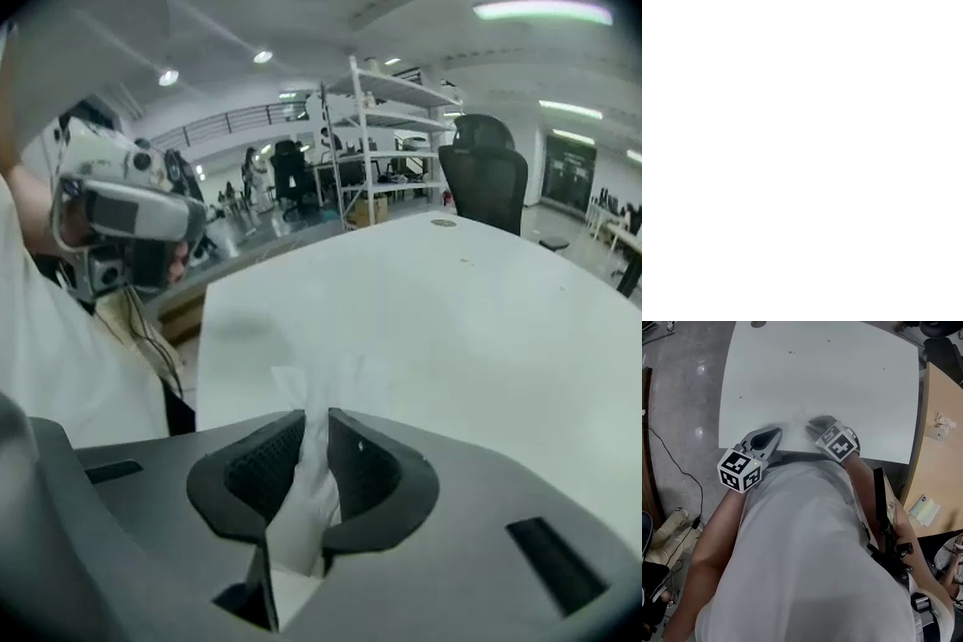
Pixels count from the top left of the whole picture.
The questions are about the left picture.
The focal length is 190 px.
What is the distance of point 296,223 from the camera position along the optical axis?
100.84 inches

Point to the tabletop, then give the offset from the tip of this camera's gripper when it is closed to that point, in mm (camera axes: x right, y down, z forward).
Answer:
(472,327), offset (152, -45, 46)

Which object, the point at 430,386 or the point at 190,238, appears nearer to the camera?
the point at 190,238

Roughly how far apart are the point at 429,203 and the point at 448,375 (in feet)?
12.971

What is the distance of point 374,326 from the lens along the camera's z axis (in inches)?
7.04

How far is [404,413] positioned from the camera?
11.5cm

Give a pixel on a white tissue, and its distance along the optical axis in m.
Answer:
[311, 496], 0.093 m

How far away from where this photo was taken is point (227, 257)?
2173mm

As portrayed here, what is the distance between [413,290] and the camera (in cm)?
20.8

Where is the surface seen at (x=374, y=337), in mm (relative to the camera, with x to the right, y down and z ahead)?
(49, 15, 169)

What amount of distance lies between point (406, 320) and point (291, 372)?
0.119 m

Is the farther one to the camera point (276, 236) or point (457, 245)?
point (276, 236)

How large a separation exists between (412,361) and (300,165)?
11.143 feet

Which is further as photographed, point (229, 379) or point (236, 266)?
point (236, 266)

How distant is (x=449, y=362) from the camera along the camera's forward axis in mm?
134

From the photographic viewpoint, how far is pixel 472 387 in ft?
0.377

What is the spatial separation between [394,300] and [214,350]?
208mm

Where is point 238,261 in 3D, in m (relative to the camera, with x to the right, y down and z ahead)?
(-0.975, -0.711, 2.088)

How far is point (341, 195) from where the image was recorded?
2.119m
